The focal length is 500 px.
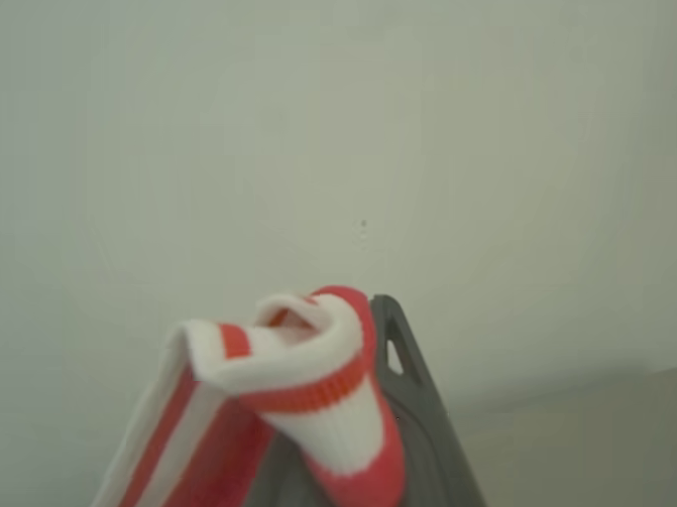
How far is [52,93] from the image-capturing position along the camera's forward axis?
0.379 metres

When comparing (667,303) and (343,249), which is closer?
(343,249)

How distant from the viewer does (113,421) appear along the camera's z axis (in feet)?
1.583

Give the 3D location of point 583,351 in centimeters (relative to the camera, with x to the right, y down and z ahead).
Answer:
(36.3, 14.3, 68.1)

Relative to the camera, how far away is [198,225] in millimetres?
445

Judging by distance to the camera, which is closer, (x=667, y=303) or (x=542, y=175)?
(x=542, y=175)

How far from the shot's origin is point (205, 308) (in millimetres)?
474

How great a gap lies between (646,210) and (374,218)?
38.8 cm

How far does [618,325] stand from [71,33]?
73.1 centimetres

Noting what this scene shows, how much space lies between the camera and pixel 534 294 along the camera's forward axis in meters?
0.604

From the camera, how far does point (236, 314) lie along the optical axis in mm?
487

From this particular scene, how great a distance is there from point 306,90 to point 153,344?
0.883 ft

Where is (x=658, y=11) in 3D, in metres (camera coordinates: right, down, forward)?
(0.332, -0.253, 0.491)

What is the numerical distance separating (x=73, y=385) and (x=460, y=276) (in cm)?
40.8

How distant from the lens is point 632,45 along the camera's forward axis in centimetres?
50.1

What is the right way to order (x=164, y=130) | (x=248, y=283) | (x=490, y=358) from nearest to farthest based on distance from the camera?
(x=164, y=130), (x=248, y=283), (x=490, y=358)

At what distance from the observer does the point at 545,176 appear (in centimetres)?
54.1

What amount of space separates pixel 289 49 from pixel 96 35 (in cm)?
13.9

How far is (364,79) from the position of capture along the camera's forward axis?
1.447ft

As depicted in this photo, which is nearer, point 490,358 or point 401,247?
point 401,247

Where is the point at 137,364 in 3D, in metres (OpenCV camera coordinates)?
(-0.187, 0.104, 0.471)

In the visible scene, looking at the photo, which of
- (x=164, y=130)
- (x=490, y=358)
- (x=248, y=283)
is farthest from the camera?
(x=490, y=358)

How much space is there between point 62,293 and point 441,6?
1.332 ft
